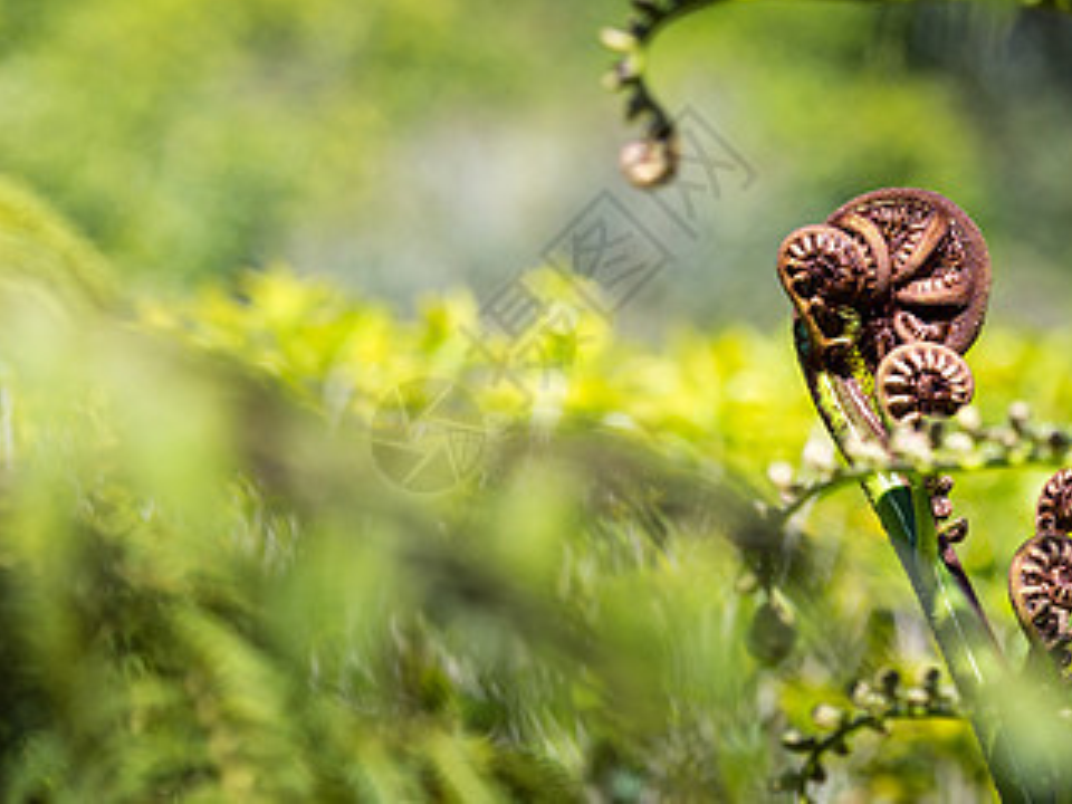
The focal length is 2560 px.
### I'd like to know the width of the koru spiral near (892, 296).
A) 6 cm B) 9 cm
A)

